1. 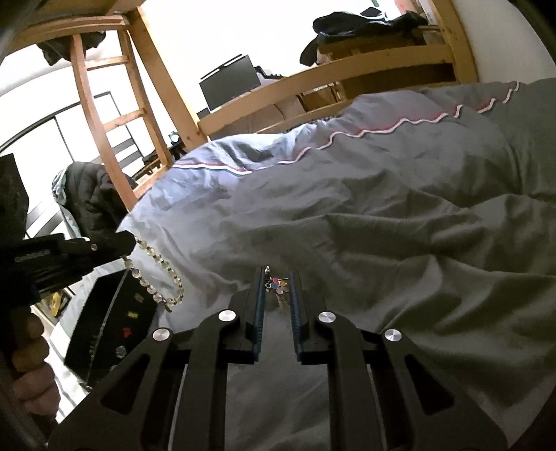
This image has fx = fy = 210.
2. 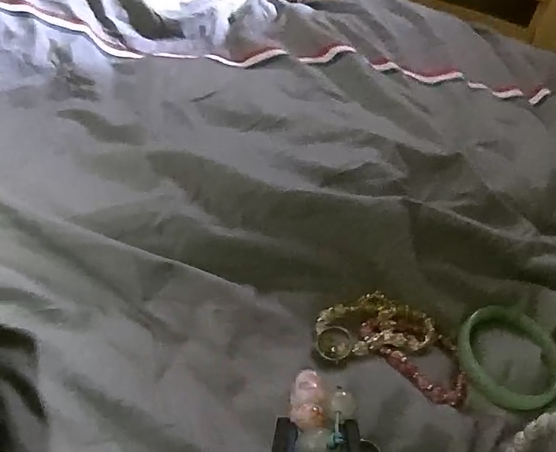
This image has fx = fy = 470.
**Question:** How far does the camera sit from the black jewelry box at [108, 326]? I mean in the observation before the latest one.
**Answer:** 16.8 centimetres

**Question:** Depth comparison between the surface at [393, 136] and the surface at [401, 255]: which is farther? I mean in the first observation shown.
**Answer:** The surface at [393, 136]

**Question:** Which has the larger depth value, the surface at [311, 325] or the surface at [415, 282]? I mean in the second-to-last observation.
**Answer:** The surface at [415, 282]

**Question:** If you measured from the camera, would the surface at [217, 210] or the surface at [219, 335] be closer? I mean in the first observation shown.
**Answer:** The surface at [219, 335]

